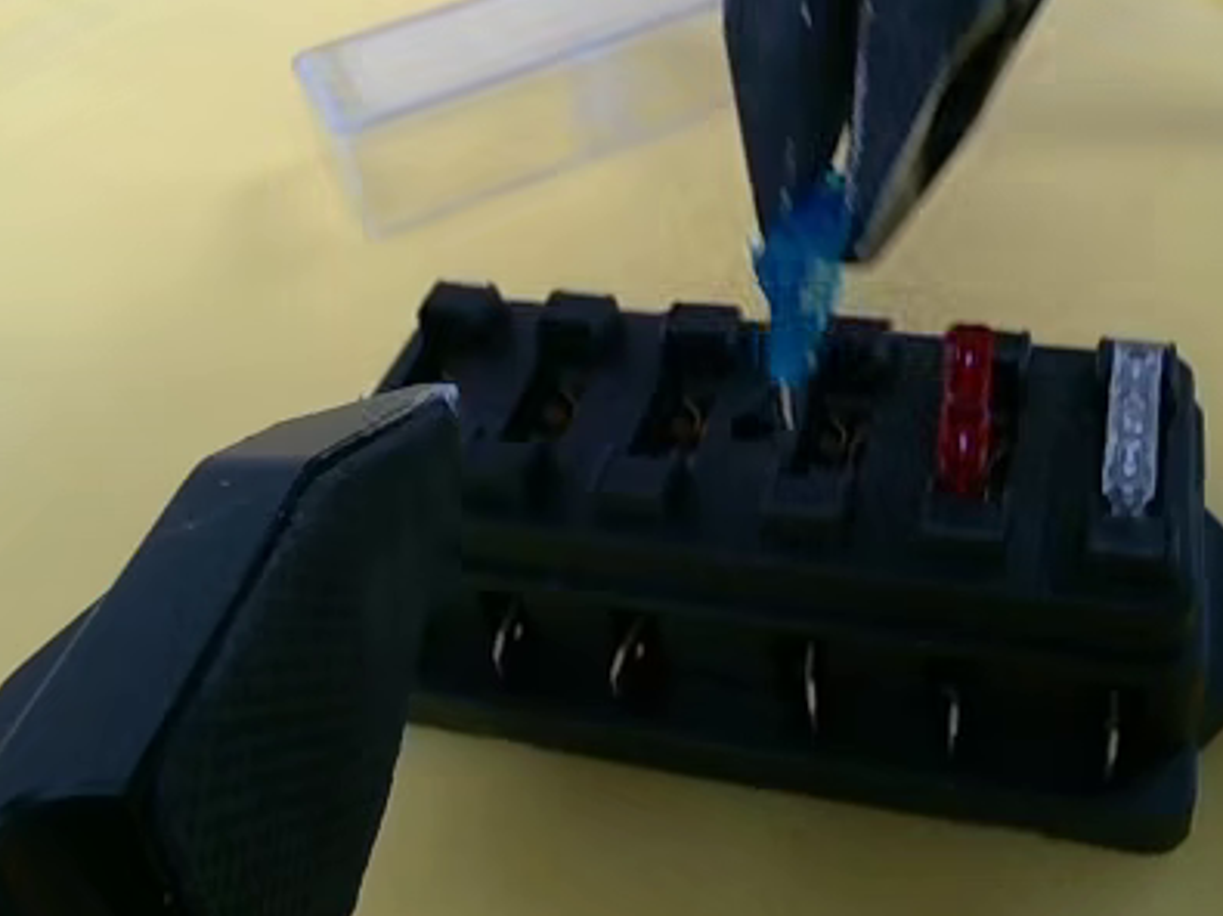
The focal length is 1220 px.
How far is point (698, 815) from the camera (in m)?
0.126
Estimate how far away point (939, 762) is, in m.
0.120
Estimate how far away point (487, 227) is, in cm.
21.1
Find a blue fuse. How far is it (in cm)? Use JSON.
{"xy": [797, 267], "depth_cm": 10.8}
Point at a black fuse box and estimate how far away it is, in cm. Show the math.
Position in the image: (719, 592)
Edges: (812, 790), (853, 321)
Size in pixels = √((853 − 812)² + (790 − 321)²) = 471 px
True size ≈ 4.9 cm
Depth = focal length × true size ÷ size in pixels = 1220 × 4.9 ÷ 471 = 12.7 cm
